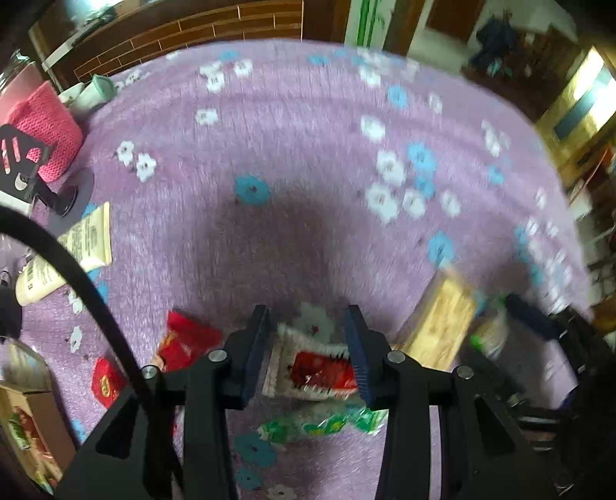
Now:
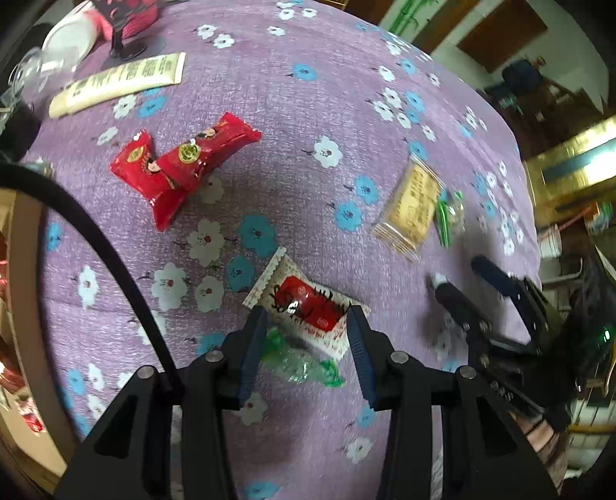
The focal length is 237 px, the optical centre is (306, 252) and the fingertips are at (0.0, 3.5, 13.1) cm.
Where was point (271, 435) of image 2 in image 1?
out of view
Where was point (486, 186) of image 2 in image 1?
[526, 241]
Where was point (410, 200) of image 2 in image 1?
[427, 342]
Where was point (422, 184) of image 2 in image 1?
[450, 310]
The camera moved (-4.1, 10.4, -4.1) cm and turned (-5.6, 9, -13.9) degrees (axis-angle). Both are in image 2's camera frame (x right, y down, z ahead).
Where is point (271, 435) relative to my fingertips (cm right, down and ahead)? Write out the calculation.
Match in image 1: out of view, so can't triangulate
Estimated depth ≈ 12.5 cm
Right of the camera ≈ -2.4 cm
Down from the camera ≈ 12.6 cm
Offset = (right, down, depth) − fingertips = (-2.4, 12.6, 12.5) − (0.0, 3.5, 13.1) = (-2.4, 9.1, -0.6) cm
Would closing now pinch that exact spot? no
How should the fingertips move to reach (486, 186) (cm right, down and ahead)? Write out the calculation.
Match in image 1: (526, 241)
Lens distortion: too large to triangulate
Estimated depth ≈ 22.3 cm
Right of the camera ≈ 22.4 cm
Down from the camera ≈ -8.2 cm
Offset = (right, down, depth) − fingertips = (22.4, -8.2, 22.3) − (0.0, 3.5, 13.1) = (22.4, -11.7, 9.2) cm
Would closing now pinch that exact spot? no
